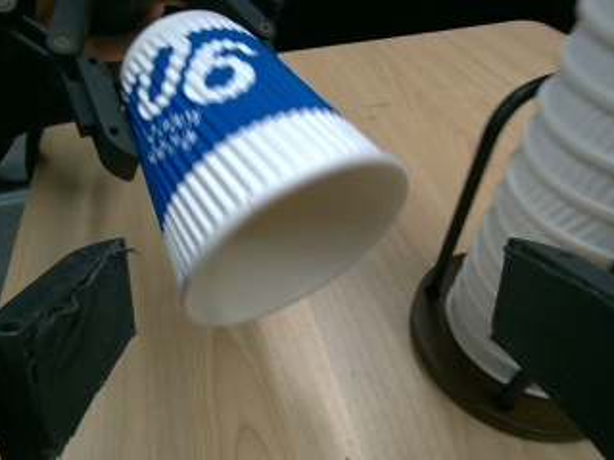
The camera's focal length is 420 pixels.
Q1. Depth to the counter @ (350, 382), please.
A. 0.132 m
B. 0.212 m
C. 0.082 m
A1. B

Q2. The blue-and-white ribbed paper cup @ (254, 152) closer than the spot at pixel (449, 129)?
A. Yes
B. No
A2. A

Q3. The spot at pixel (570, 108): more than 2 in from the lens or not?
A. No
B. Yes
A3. B

